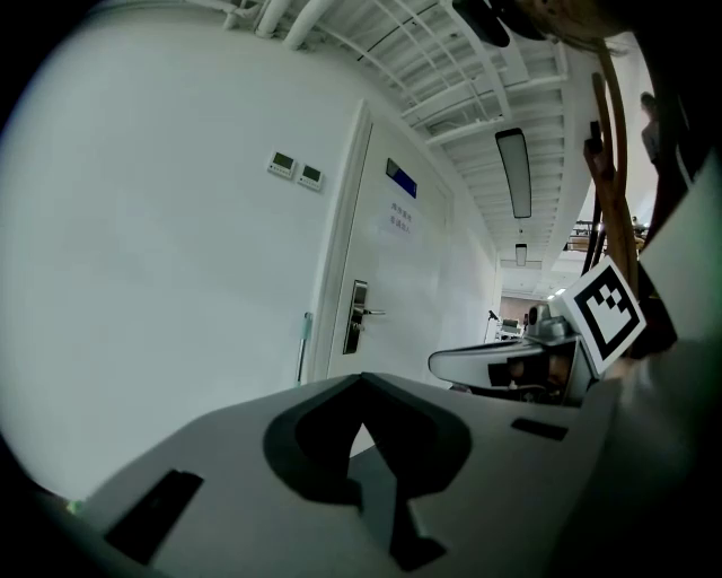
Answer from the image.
Looking at this photo, what's the depth of the point at <333, 316>?
a: 355 mm b: 688 mm
b
Estimate how far the thin teal pole at <304, 341> lies from the point at <278, 199> in the physical scene.
a: 254 mm b: 504 mm c: 128 mm
b
the depth at the thin teal pole at <304, 341>?
a: 589 mm b: 855 mm
a
Is it the point at <440, 253> or the point at <217, 305> that's closer to the camera?
a: the point at <217, 305> b: the point at <440, 253>
a
The point at <416, 352>: less than 800 mm from camera?
a: No b: Yes
a
